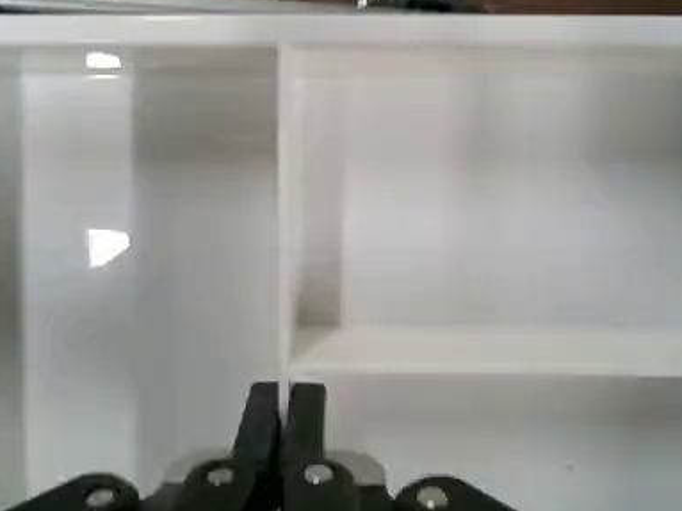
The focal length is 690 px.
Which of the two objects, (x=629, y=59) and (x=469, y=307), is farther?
(x=469, y=307)

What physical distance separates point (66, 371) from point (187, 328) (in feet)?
0.12

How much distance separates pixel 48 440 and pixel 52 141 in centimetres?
8.4

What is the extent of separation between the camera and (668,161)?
7.63 inches

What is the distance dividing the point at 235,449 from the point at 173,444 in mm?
84

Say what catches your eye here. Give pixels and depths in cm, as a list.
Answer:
- white tray (111, 294): 19.2 cm

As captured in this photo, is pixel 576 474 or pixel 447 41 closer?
pixel 447 41

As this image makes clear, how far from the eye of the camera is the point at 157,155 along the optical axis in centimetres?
18.7

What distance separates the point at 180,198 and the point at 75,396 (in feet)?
0.21

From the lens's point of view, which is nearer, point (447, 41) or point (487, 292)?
point (447, 41)

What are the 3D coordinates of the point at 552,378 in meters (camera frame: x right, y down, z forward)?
(0.062, 0.035, 0.206)

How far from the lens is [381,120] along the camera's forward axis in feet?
0.62

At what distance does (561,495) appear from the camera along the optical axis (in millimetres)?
212

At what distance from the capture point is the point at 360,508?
0.346ft

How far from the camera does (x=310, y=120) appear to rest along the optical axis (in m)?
0.19

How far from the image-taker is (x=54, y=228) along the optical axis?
0.615 ft

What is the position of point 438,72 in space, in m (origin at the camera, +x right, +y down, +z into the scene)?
(0.026, -0.049, 0.182)

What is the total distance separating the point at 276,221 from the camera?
0.19m
